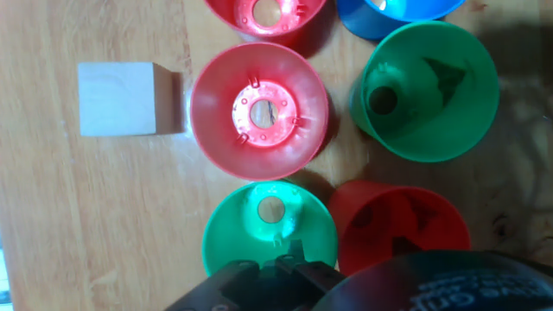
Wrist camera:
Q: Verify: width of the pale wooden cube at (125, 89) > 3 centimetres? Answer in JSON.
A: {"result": true}
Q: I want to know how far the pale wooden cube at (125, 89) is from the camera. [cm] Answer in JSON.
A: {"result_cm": 25.2}
